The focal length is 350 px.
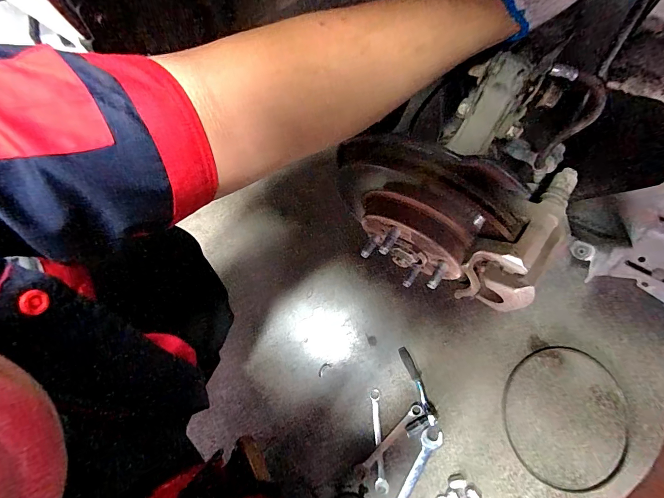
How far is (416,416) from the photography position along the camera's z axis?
691 mm

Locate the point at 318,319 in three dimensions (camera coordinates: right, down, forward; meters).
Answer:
(-0.028, 0.152, 0.749)

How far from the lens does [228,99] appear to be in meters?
0.223

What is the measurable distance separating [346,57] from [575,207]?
2.471 ft

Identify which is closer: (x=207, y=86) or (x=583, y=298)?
(x=207, y=86)

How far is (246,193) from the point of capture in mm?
818

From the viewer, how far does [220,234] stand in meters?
0.805

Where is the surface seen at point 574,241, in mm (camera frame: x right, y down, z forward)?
(426, -14, 616)

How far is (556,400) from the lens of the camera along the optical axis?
0.690m

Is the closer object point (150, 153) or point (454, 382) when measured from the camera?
point (150, 153)

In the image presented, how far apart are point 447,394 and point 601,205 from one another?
0.515 m

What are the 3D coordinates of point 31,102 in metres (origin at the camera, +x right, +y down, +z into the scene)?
(-0.151, -0.073, 0.176)

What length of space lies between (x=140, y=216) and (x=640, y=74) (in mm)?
646

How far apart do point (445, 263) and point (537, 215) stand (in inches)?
4.29

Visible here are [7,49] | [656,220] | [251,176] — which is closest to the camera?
[7,49]

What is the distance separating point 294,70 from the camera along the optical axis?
8.82 inches

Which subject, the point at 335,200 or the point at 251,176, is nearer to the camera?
the point at 251,176

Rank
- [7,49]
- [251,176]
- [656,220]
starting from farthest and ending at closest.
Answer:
[656,220], [251,176], [7,49]

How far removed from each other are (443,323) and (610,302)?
35.0 cm

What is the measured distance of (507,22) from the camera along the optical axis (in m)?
0.247

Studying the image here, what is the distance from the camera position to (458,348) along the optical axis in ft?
2.399

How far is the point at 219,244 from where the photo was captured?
0.800 metres

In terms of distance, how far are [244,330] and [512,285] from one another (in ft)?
1.822
